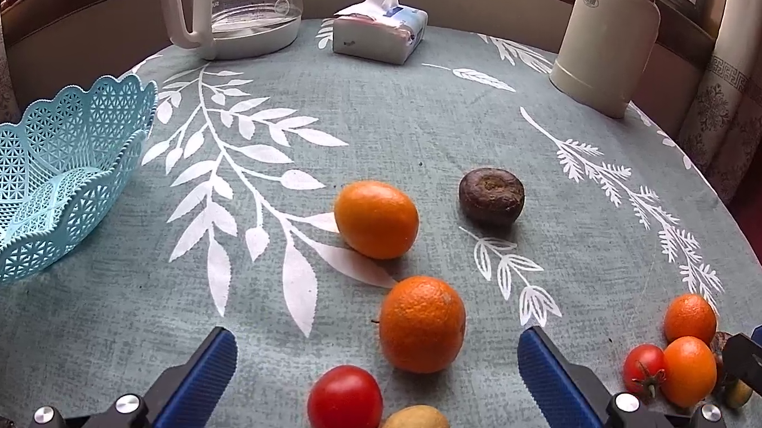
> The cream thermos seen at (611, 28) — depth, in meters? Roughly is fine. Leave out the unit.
0.30
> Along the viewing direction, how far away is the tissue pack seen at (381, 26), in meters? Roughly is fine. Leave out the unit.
0.34
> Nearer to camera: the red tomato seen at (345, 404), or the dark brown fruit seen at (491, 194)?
red tomato
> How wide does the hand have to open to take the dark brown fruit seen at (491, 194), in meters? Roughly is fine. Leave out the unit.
0.04
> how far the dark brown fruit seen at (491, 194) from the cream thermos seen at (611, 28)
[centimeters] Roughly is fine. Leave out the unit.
34
